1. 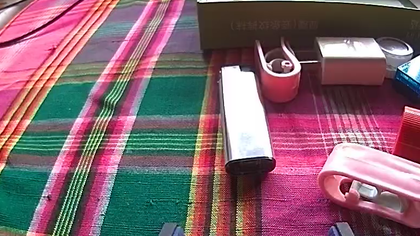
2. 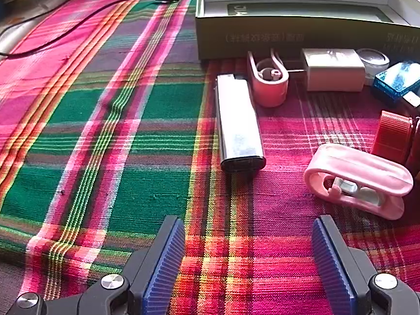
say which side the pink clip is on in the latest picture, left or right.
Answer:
Right.
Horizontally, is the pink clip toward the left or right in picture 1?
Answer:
Right.
